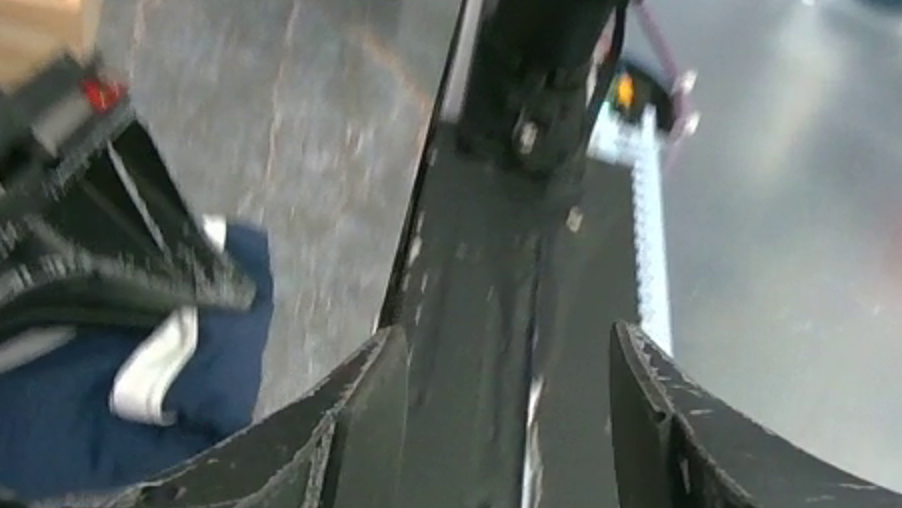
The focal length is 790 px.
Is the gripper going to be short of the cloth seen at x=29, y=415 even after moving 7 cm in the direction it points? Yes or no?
No
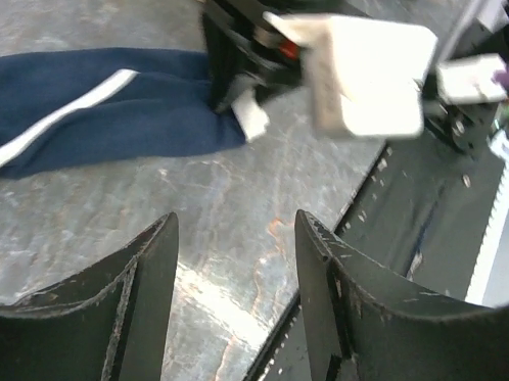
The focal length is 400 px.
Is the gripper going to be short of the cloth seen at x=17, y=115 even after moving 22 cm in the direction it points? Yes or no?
No
